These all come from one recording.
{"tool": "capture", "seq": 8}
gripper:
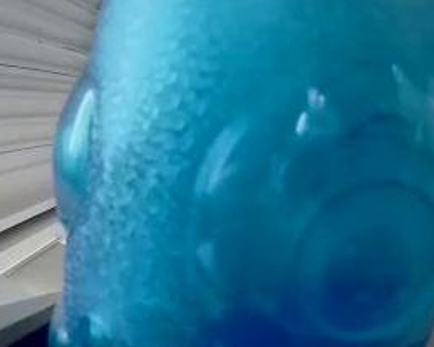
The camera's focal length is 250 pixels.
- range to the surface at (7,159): 1.83 metres
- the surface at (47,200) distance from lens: 2.22 metres
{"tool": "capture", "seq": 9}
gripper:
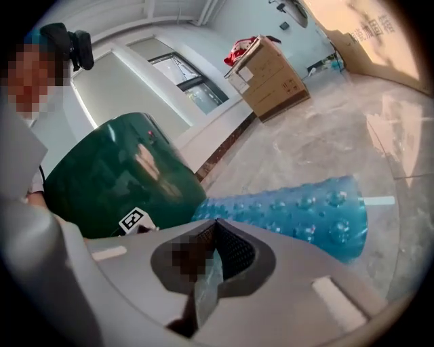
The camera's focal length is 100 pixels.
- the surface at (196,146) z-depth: 0.92 metres
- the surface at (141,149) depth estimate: 0.30 metres
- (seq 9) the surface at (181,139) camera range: 0.86 metres
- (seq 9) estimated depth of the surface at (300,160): 0.26 metres
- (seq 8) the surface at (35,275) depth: 1.71 metres
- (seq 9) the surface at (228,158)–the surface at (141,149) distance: 0.62 metres
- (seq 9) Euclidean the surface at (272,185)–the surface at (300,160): 0.12 metres
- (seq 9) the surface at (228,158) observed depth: 0.81 metres
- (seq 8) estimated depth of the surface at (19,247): 1.74 metres
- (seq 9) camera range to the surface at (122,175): 0.23 metres
